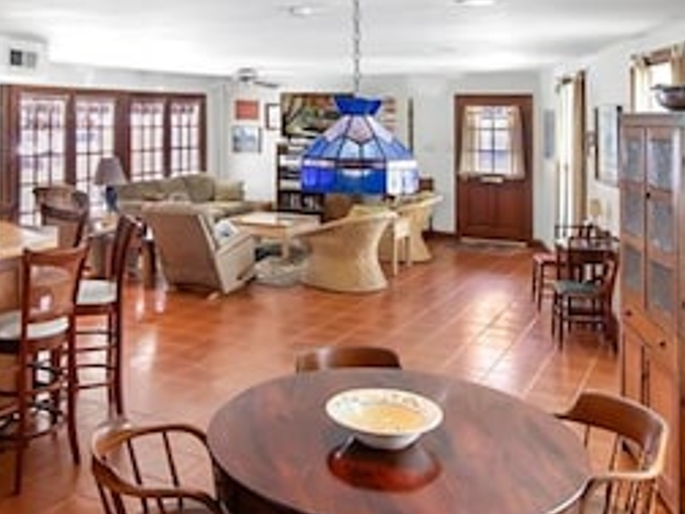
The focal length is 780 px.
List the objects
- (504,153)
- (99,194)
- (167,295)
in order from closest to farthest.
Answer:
(167,295)
(99,194)
(504,153)

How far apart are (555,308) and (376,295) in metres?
1.92

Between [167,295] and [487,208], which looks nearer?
[167,295]

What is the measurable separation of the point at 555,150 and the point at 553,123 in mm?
385

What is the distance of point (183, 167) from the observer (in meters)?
11.0

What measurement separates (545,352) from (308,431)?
3678 mm

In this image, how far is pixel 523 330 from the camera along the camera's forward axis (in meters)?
6.41

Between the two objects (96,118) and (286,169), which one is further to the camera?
(286,169)

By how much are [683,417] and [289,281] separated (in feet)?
16.6

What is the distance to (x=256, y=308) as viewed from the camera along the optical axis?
273 inches

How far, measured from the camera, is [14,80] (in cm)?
754

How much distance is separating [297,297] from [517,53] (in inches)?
124

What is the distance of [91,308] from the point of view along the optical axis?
13.4 feet

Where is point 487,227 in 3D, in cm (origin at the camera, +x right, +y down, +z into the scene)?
(196, -46, 1102)

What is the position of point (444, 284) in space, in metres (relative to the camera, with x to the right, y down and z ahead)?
(1.01, 0.24, 8.21)

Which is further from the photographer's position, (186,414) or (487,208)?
(487,208)

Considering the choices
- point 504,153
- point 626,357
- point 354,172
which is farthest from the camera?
point 504,153

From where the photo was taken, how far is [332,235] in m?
7.54

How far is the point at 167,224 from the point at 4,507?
3.88 metres

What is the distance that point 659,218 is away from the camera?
3611 millimetres

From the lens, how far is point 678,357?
3385mm

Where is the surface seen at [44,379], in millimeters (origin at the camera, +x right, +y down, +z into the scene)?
(-1860, 745, 4783)

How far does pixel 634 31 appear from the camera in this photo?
5746 millimetres
